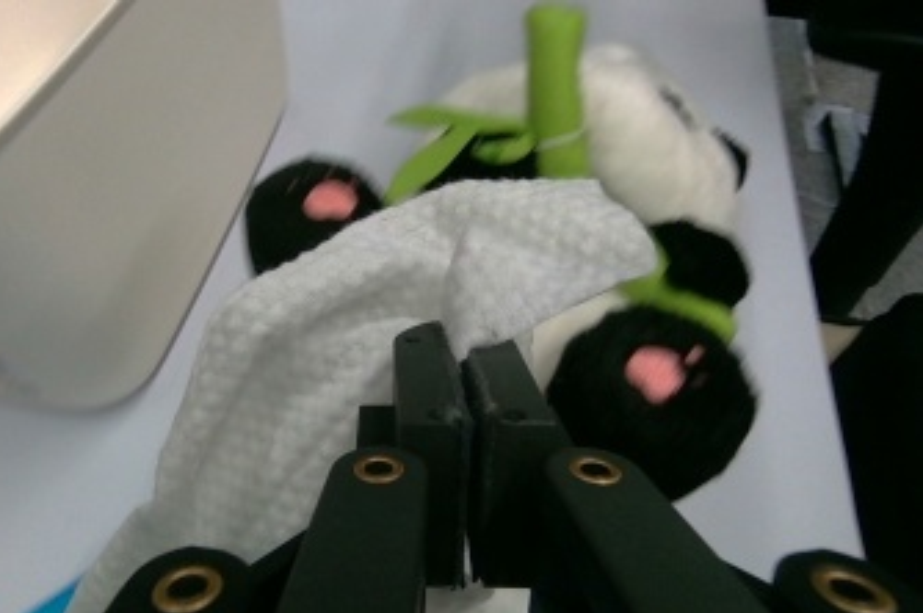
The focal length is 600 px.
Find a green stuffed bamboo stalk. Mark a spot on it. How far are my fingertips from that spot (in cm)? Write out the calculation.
Where the fingertips would meet: pixel (446, 371), depth ≈ 11.4 cm
Green stuffed bamboo stalk: pixel (565, 117), depth ≈ 18.5 cm
Forward = object depth - fingertip depth = 18.5 - 11.4 = 7.1 cm
Right of the fingertips ≈ 4.3 cm
Down from the fingertips ≈ -7.4 cm
Distance = sqrt(forward^2 + right^2 + down^2) = sqrt(7.1^2 + 4.3^2 + (-7.4)^2) = 11.1 cm
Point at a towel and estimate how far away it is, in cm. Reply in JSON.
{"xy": [479, 258], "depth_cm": 11.4}
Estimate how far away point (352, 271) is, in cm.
11.9
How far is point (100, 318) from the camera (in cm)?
22.4
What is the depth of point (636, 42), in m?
0.42
